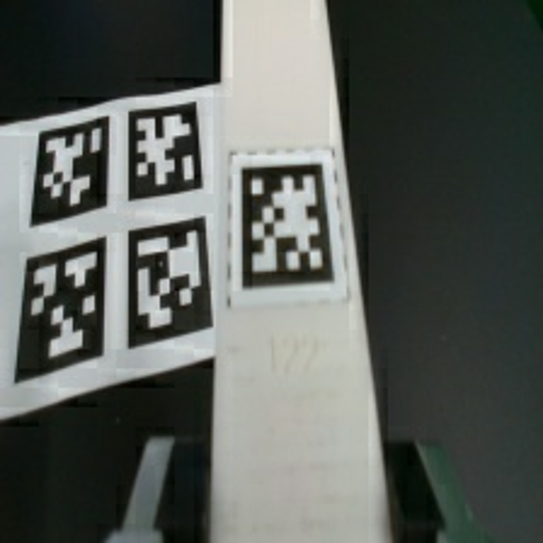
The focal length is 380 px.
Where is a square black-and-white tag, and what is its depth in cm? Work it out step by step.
Location: (64, 299)
Edge pixels: (22, 308), (102, 310)
Size in pixels = sqrt((102 - 22)^2 + (310 - 308)^2) = 80 px
Physical size ≈ 4.6 cm
Depth = focal length * physical size / size in pixels = 380 * 4.6 / 80 = 21.8 cm
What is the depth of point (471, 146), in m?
0.273
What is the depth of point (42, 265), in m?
0.230
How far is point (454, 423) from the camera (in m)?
0.209
